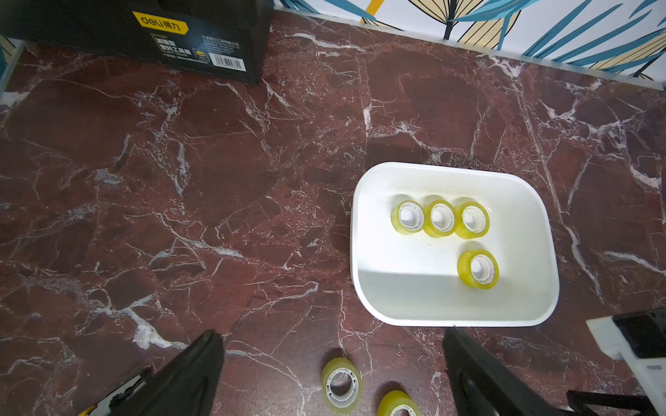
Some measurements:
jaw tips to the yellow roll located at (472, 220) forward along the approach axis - 22.1 centimetres
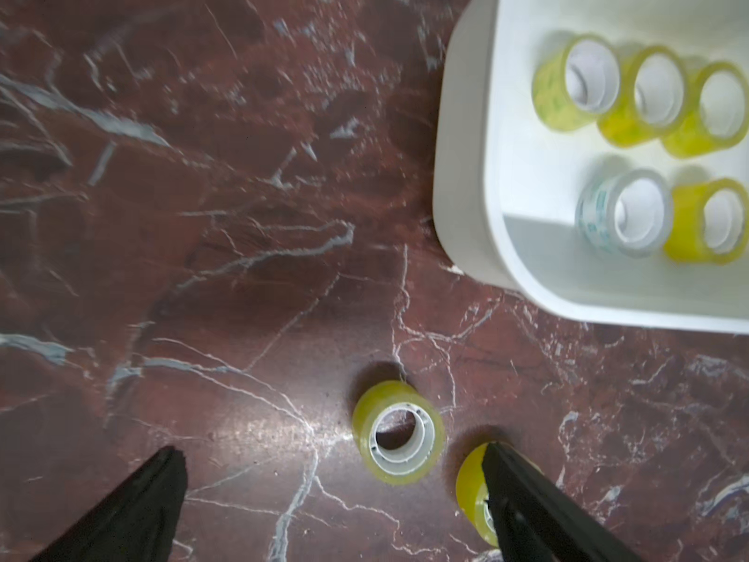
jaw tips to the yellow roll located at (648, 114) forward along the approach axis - 13.9 centimetres
